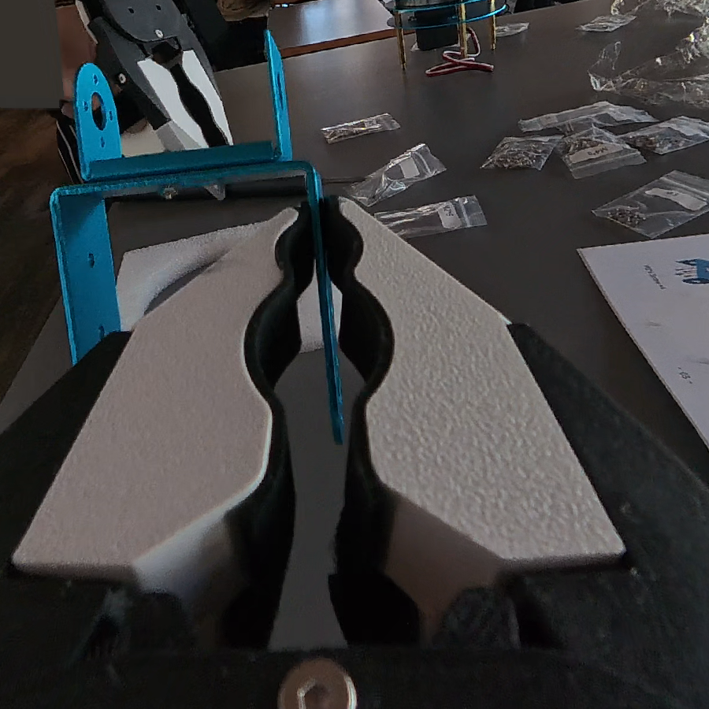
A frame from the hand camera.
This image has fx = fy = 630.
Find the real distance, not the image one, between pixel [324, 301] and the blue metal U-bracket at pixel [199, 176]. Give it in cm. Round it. ~4 cm
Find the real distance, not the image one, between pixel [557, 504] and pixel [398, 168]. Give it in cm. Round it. ~35 cm
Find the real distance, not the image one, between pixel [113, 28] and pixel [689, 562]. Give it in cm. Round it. ~40 cm
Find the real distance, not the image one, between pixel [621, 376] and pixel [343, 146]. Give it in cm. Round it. ~31 cm
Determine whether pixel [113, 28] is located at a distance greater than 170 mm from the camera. yes
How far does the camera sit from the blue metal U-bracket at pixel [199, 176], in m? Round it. ~0.13 m
